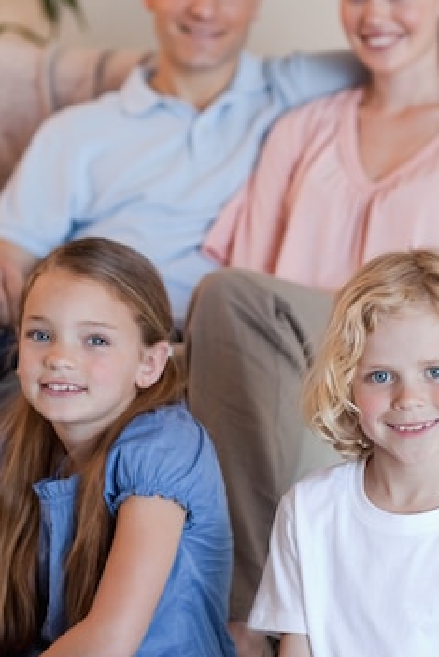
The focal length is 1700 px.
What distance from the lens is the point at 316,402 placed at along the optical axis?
1632 mm

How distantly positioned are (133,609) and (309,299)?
0.64 m

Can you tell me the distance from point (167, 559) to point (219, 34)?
1.17m

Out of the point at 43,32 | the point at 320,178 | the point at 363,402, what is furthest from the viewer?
the point at 43,32

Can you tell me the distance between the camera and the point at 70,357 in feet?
5.78

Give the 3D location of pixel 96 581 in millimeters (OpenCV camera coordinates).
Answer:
(-128, 263, 1766)

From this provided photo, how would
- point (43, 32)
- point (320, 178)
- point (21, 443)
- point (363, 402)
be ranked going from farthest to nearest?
point (43, 32) > point (320, 178) > point (21, 443) > point (363, 402)

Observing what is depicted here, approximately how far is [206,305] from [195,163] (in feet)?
2.01

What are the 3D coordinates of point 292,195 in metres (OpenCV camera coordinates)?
(0.11, -0.20, 2.56)

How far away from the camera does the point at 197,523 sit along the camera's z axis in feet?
5.81

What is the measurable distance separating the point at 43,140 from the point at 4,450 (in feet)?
3.03

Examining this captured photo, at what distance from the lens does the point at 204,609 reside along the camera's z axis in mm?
1785

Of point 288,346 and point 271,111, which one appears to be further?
point 271,111

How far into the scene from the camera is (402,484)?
1.62 metres

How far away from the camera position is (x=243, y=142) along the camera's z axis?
2.67 m

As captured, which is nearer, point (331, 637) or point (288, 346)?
point (331, 637)

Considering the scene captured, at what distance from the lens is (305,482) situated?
1.66 m

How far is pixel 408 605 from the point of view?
158 cm

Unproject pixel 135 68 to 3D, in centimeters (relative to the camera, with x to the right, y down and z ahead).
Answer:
(-14, -44, 286)

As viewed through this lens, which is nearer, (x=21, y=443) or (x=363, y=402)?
(x=363, y=402)

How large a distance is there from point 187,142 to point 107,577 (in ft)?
3.70

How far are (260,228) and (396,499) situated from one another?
1008 mm

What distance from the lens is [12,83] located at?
294cm
